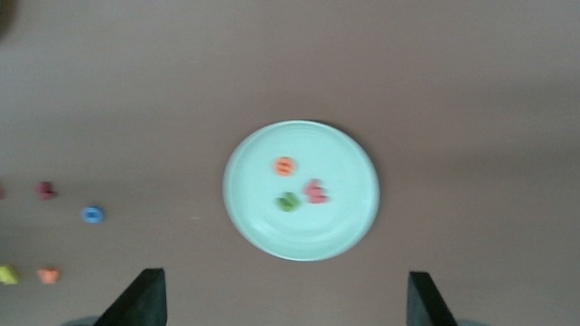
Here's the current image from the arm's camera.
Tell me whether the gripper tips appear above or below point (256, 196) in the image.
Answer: below
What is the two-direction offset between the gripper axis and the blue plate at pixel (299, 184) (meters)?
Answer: left: 0.010 and down: 0.060
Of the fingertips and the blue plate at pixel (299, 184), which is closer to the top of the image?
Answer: the blue plate at pixel (299, 184)
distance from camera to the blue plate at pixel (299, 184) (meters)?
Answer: 0.563
